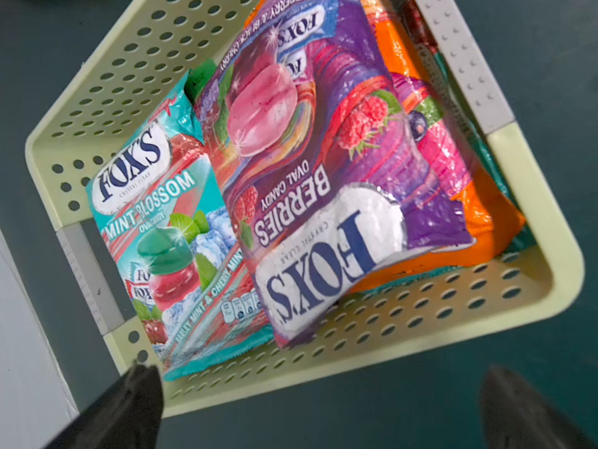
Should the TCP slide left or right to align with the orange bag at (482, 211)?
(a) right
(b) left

a

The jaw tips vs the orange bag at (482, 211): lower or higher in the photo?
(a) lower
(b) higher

a

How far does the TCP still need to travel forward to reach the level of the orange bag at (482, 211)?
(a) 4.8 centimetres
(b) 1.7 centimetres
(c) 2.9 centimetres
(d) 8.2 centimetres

d

